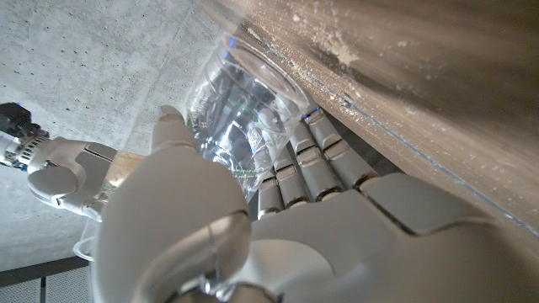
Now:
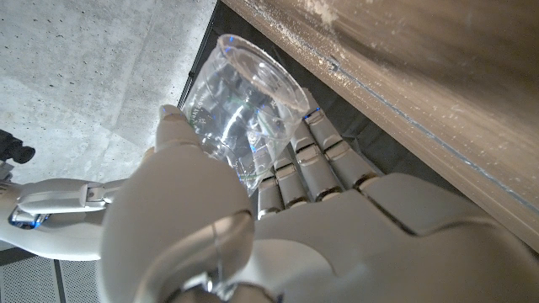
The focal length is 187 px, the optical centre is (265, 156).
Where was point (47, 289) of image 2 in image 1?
out of view
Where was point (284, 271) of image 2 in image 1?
moved
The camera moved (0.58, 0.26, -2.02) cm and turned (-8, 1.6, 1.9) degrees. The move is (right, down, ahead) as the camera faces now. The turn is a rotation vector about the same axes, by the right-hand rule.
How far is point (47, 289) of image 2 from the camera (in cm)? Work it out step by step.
Match in image 1: out of view, so can't triangulate
Estimated depth ≈ 85.6 cm
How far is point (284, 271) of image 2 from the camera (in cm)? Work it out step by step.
Match in image 1: it moved, so can't triangulate
Estimated depth ≈ 5.2 cm
